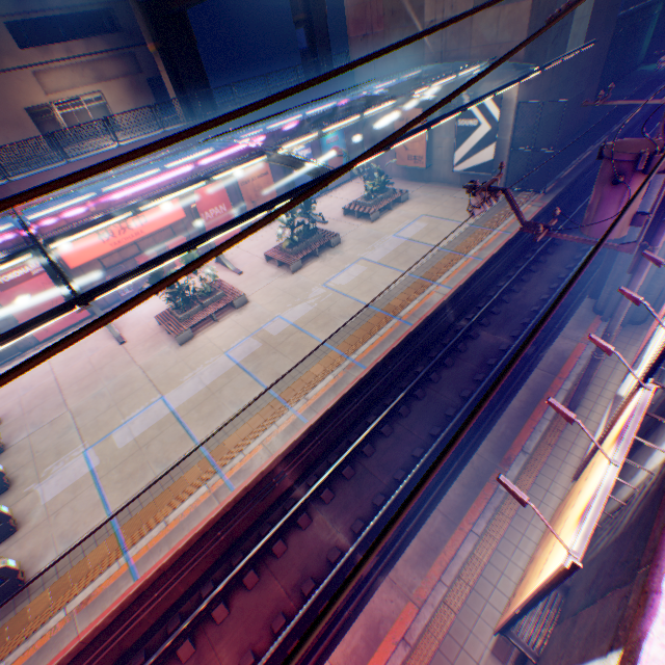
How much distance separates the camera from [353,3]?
2177 cm

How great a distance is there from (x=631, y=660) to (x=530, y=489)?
7394 mm

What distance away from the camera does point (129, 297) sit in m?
18.9

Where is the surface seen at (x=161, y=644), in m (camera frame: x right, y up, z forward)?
(-4.42, -8.07, 8.59)

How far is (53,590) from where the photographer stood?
29.0 ft

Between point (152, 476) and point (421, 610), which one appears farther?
point (152, 476)

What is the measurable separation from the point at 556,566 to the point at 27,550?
1352cm

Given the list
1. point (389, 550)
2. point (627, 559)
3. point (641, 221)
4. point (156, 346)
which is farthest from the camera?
point (156, 346)

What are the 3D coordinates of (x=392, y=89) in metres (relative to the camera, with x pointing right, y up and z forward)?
(4.17, 16.93, 23.20)

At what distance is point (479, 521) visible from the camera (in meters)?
8.30

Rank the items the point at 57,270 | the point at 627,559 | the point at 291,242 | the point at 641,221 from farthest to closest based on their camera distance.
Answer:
the point at 291,242
the point at 57,270
the point at 641,221
the point at 627,559

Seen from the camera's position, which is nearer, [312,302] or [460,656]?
[460,656]

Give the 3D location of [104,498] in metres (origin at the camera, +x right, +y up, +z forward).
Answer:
(-7.22, -5.25, 10.53)

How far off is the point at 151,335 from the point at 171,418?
6.09 metres

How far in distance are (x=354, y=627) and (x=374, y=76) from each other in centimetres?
2958

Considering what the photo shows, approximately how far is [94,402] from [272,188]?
17163mm

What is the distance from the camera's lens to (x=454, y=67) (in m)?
18.4

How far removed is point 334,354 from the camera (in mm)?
13477

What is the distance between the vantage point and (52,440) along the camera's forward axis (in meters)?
12.7

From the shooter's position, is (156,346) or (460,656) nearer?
(460,656)

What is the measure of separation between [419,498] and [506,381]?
5635mm

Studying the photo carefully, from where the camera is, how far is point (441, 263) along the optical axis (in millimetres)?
16953

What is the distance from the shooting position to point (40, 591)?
29.1 ft
